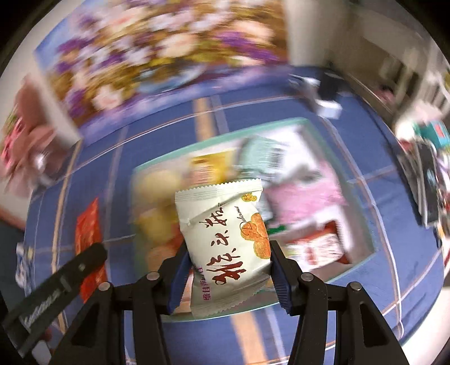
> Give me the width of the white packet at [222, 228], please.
4.9 centimetres
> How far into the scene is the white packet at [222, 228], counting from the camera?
10.5 centimetres
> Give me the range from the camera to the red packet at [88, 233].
12.5 centimetres
